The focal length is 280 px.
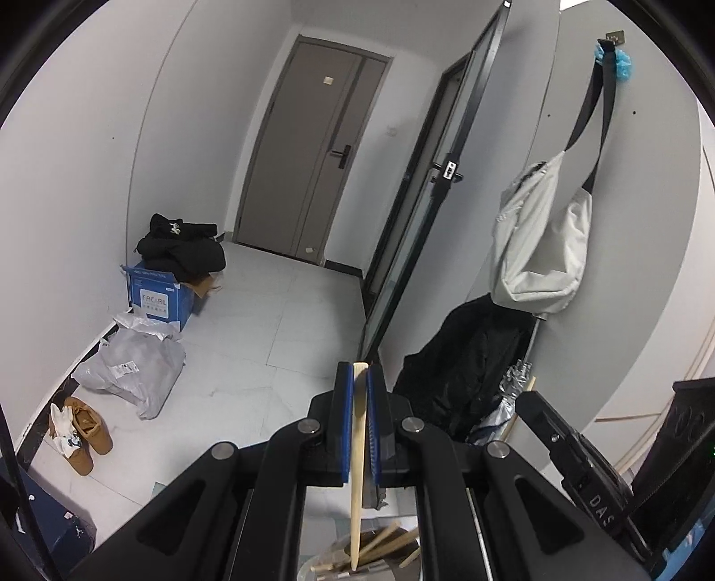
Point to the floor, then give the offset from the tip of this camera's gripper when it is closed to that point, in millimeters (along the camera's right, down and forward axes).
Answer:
(277, 322), offset (-438, 63, 1354)

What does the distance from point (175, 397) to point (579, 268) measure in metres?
1.210

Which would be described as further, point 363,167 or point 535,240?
point 363,167

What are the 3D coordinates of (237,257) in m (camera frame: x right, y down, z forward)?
(-0.949, -0.375, 2.026)

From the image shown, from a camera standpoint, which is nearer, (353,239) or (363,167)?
(363,167)

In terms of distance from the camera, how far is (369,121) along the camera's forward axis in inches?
74.84

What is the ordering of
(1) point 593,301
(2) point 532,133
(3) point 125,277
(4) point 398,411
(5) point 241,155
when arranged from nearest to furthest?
(4) point 398,411
(1) point 593,301
(2) point 532,133
(3) point 125,277
(5) point 241,155

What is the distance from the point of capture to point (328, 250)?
2.419m

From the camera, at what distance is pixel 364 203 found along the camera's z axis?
87.77 inches

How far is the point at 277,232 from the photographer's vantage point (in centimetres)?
230.3

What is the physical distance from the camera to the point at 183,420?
0.751 m

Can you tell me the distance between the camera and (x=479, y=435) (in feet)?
1.476

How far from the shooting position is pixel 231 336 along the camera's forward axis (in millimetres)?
1237

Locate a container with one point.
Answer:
(384, 567)

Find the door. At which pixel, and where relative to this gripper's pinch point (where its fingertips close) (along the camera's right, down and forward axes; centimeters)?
(308, 147), offset (-39.8, -133.2, 185.0)

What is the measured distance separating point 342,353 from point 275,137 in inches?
71.27

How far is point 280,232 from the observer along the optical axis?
230.9 centimetres

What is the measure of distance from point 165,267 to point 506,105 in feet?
4.681

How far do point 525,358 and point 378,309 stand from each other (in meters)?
1.040

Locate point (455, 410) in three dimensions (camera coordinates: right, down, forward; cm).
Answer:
(19.0, 20.3, 47.8)
